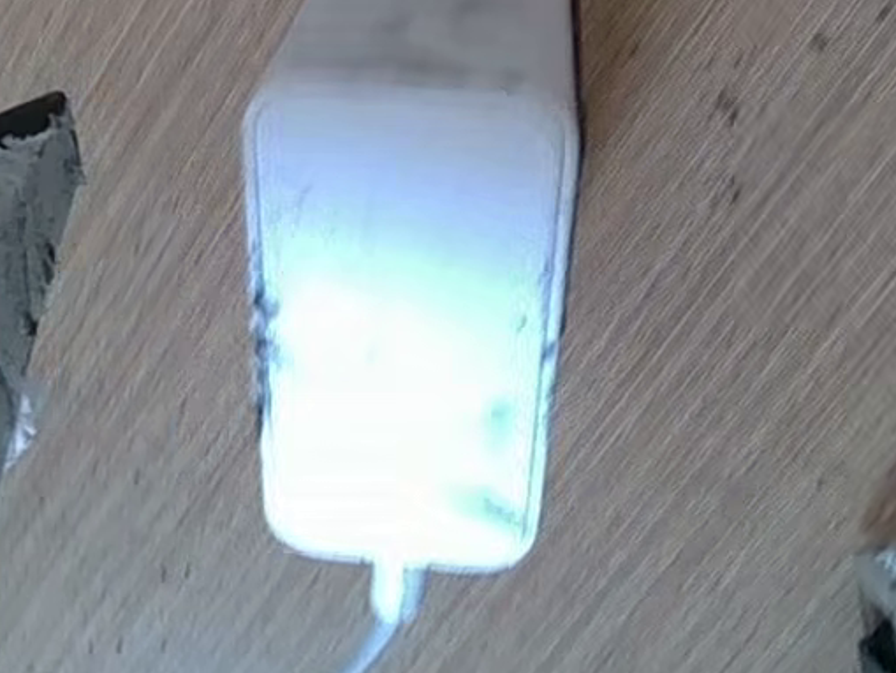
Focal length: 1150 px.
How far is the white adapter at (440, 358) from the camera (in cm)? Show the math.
Real size ~ 2.8 cm
Endpoints: (253, 341), (556, 369)
Size in the image = sqrt((556 - 253)**2 + (369 - 341)**2) = 304 px
Distance from the camera = focal length * real size / size in the image = 1150 * 2.8 / 304 = 10.6 cm
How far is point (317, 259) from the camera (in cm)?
10.1
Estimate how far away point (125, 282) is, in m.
0.17
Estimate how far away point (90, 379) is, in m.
0.17
